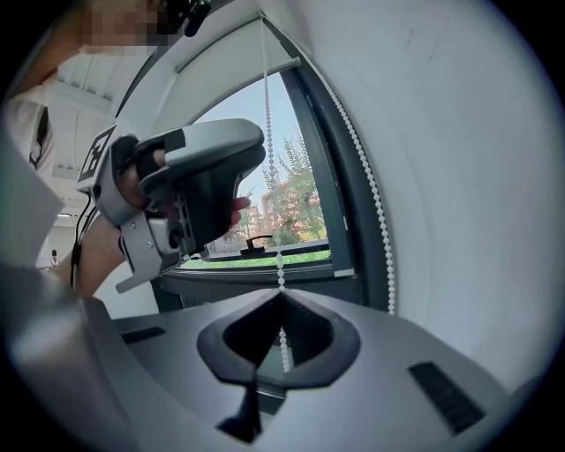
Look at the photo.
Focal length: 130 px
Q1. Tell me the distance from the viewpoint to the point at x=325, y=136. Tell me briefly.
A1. Somewhere near 223 mm.

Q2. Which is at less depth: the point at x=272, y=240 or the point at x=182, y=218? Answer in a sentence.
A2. The point at x=182, y=218 is nearer the lens.

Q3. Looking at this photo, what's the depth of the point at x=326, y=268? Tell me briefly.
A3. About 211 mm from the camera.

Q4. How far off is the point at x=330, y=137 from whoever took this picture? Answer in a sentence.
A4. It's 201 mm away.

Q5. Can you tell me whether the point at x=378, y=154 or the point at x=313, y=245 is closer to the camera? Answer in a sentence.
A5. It looks like the point at x=378, y=154 is nearer.

